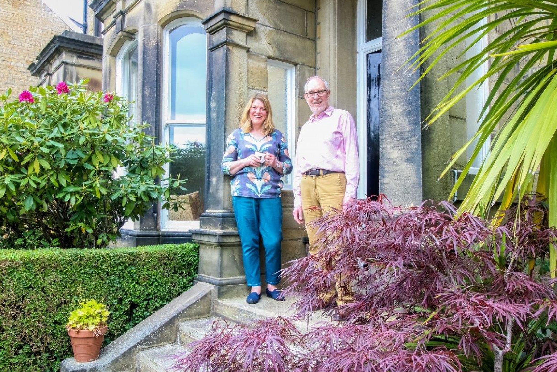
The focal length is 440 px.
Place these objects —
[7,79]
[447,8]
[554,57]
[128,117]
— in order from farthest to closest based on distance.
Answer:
[7,79], [128,117], [554,57], [447,8]

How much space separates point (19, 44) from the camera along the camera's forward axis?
41.4 ft

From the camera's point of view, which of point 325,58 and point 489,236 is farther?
point 325,58

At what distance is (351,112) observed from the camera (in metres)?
5.00

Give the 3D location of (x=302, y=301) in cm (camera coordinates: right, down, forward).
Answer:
(12, 55, 211)

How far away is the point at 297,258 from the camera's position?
472cm

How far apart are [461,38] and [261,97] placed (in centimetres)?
212

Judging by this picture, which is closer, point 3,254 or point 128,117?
point 3,254

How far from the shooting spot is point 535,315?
61.6 inches

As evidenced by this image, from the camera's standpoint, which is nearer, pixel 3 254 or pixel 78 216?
pixel 3 254

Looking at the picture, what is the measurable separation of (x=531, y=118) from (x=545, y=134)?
138mm

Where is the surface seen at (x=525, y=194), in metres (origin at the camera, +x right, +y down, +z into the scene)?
(1.16, 0.04, 2.09)

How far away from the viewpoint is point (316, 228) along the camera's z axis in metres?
3.19

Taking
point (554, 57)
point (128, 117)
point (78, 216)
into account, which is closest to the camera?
point (554, 57)

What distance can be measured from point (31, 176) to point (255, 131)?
208 cm

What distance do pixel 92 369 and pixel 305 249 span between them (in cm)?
229

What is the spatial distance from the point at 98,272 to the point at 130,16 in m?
3.84

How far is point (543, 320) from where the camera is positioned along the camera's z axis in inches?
76.1

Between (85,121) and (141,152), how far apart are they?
2.52 ft

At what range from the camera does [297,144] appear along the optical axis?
4068mm

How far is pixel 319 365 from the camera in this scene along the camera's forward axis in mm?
1821

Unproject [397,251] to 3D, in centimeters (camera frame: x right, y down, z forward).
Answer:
(49, 27, 182)

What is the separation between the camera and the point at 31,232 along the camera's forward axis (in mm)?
4597
